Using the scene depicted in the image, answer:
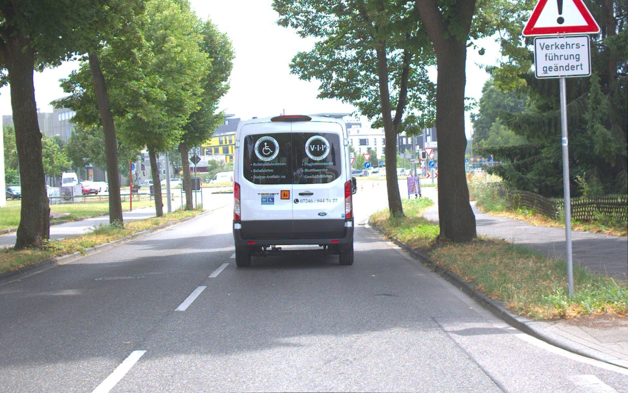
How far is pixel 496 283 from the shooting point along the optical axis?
14.0 metres

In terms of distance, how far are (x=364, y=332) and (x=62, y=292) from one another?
262 inches

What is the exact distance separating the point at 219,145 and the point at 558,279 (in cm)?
4190

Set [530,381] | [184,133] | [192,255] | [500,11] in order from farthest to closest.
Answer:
[184,133], [500,11], [192,255], [530,381]

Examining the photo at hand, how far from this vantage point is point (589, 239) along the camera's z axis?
2222 cm

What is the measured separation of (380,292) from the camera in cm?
1489

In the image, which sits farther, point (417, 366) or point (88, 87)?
point (88, 87)

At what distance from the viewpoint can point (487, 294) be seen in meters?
13.7

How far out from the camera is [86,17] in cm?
2771

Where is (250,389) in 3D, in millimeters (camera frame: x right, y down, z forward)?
(-440, 1404, 8043)

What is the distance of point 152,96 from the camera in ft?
113

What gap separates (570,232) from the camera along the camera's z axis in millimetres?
25107

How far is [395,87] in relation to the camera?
3295 cm

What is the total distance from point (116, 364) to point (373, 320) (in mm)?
3630

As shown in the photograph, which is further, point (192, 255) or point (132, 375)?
point (192, 255)

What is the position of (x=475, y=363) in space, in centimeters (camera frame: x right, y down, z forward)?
(134, 139, 920)

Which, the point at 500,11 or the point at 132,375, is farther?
the point at 500,11

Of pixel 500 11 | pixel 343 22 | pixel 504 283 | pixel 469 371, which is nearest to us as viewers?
pixel 469 371

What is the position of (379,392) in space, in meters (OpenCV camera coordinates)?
(0.48, 1.42, 8.05)

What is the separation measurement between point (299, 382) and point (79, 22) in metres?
16.9

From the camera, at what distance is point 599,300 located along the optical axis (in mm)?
11553

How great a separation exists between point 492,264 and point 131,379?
370 inches

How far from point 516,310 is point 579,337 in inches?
62.4
